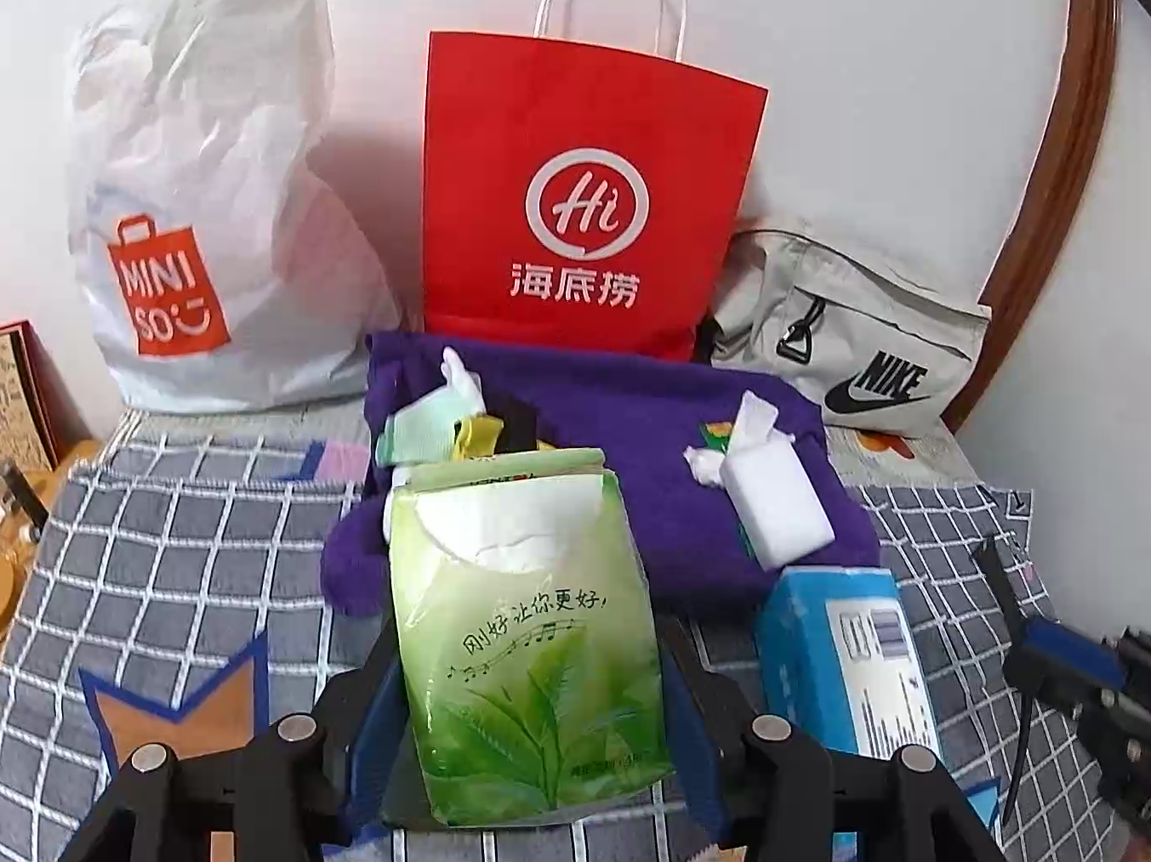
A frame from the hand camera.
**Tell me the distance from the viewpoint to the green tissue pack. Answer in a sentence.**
The range from the camera to the green tissue pack is 104 millimetres.

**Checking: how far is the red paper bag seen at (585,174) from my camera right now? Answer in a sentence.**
From the viewpoint of this photo, the red paper bag seen at (585,174) is 302 millimetres away.

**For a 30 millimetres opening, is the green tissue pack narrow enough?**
Nope

